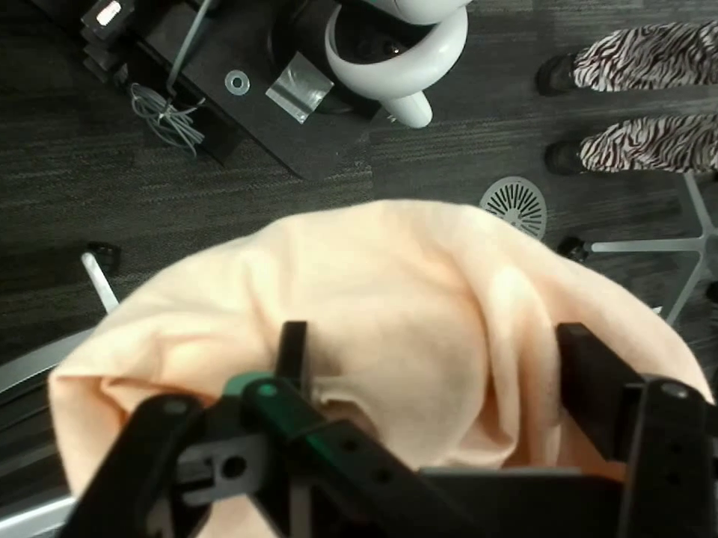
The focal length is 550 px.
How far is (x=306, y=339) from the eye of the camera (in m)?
0.145

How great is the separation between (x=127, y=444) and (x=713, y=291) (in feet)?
7.159

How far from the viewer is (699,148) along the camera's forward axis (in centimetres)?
115.5

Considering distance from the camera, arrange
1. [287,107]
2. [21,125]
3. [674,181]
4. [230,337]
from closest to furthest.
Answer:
1. [230,337]
2. [287,107]
3. [21,125]
4. [674,181]

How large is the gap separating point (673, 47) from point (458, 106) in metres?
0.473

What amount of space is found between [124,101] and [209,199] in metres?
0.259

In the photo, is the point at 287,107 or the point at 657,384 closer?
the point at 657,384

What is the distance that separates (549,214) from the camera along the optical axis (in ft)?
5.186

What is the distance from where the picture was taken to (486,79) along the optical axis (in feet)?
4.760

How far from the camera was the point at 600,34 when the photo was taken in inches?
61.69

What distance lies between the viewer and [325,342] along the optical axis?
0.482 feet

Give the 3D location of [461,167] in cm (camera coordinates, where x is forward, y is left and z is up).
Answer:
(145.0, -26.5, 26.5)

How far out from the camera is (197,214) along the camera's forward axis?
119.5 centimetres

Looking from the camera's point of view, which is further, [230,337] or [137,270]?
[137,270]

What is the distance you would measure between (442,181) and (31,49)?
96.0cm

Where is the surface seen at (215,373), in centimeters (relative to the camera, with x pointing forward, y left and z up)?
(14.5, 3.8, -2.8)

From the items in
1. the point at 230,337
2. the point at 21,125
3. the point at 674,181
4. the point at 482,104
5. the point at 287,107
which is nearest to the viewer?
the point at 230,337

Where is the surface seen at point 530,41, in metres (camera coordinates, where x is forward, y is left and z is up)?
(1.494, -0.457, 0.609)

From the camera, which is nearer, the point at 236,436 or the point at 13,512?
the point at 236,436

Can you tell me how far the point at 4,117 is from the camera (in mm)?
1033

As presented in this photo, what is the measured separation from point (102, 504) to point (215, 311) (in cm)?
7.2

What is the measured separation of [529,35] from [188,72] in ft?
4.285

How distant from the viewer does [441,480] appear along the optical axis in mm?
94
